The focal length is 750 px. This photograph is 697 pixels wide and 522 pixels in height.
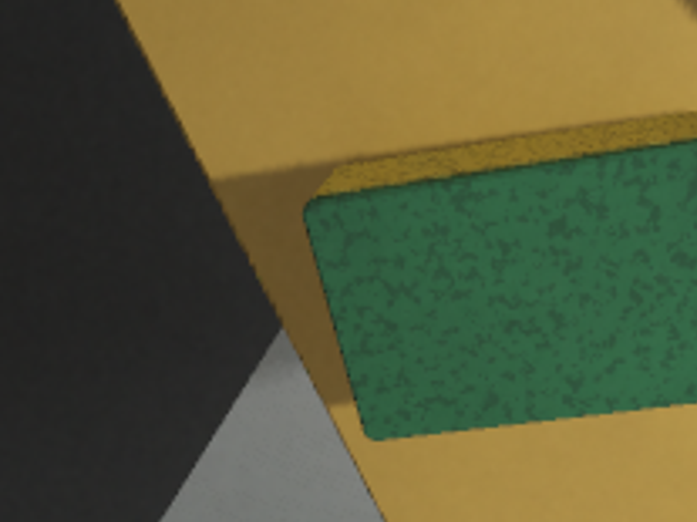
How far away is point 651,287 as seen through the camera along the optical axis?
0.557 feet

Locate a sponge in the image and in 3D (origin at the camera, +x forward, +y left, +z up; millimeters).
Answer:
[543,274], at (174, -47, -3)

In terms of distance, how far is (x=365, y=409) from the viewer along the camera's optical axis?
19.7 cm

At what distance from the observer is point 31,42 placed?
64.3 centimetres

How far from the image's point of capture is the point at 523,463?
0.772 feet

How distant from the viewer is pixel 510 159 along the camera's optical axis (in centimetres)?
17.9

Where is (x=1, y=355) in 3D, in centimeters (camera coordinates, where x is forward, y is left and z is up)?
(49.5, 20.2, -6.0)

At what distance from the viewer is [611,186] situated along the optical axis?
16.4cm

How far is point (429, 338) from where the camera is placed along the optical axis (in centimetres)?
18.6

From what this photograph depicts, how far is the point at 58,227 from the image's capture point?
0.59 m
